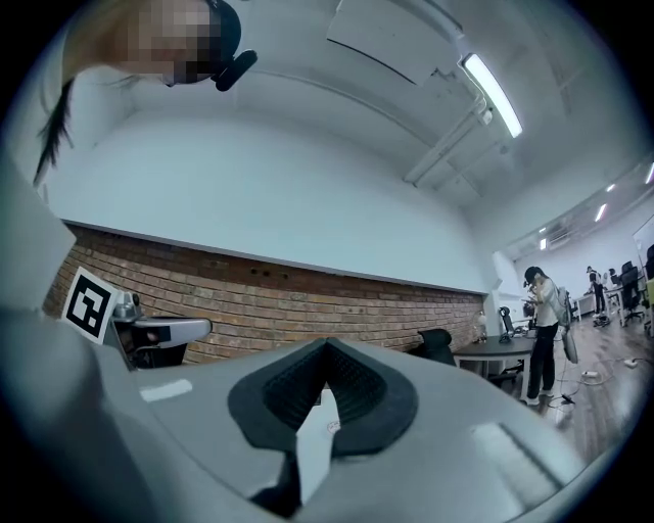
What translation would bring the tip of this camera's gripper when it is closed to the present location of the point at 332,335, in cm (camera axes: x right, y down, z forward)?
(3.9, 41.8, 80.6)

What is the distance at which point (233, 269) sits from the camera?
83.4cm

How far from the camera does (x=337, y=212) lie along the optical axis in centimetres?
111.0

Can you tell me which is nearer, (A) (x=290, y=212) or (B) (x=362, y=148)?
(A) (x=290, y=212)

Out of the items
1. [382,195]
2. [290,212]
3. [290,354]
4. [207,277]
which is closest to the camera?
[290,354]

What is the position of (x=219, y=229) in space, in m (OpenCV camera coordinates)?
(-0.609, -0.176, 0.758)

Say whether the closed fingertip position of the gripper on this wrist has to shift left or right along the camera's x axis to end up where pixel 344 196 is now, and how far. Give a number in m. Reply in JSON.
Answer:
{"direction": "right", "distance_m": 0.150}

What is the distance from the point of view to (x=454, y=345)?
1.325 metres

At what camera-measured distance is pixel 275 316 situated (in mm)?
834

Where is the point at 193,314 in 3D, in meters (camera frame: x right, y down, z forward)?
(-0.733, 0.294, 0.666)

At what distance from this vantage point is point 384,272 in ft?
3.527

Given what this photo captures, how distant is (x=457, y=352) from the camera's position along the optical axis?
120.6 cm

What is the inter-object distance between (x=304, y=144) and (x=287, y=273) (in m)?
1.269

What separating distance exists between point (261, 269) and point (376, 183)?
1.383 m

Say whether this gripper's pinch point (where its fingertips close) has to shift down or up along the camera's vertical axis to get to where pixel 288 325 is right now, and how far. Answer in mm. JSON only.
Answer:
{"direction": "down", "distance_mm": 323}

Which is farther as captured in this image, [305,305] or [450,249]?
[450,249]

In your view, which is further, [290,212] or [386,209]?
[386,209]

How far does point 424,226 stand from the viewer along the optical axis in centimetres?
154.9

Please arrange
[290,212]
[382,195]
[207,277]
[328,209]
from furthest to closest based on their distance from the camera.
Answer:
1. [382,195]
2. [328,209]
3. [290,212]
4. [207,277]

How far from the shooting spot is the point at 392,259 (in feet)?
3.780

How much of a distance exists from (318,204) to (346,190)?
35.3 cm

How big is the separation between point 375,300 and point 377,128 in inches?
78.78

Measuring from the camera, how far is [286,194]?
100.2 centimetres

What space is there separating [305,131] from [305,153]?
483 millimetres

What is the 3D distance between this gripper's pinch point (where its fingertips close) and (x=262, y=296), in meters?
0.841

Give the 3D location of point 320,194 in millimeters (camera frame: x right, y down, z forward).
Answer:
(-54, -500, 1115)

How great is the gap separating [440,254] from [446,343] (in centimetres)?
93.9
